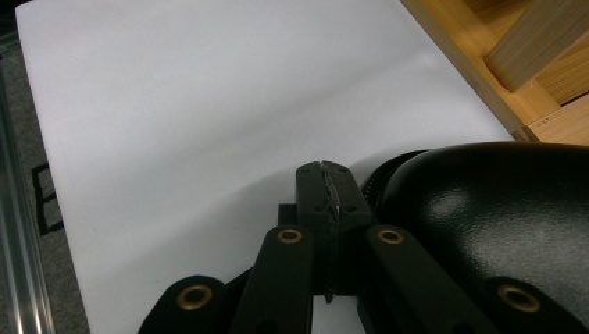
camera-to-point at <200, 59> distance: 160 mm.
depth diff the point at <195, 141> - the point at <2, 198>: -43 mm.
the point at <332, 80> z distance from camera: 153 mm.
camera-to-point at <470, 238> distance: 73 mm.
